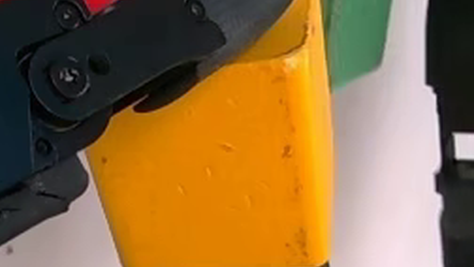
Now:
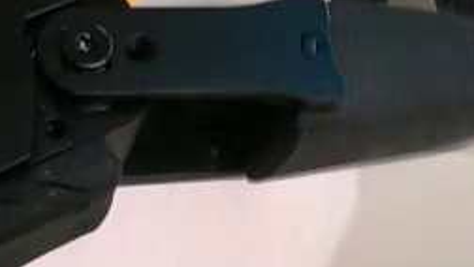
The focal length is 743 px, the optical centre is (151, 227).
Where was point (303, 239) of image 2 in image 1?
out of view
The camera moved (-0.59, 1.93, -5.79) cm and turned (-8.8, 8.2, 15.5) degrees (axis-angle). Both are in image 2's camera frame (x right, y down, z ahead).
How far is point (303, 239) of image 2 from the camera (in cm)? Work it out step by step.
In image 1: out of view, so can't triangulate
Estimated depth ~ 81.5 cm
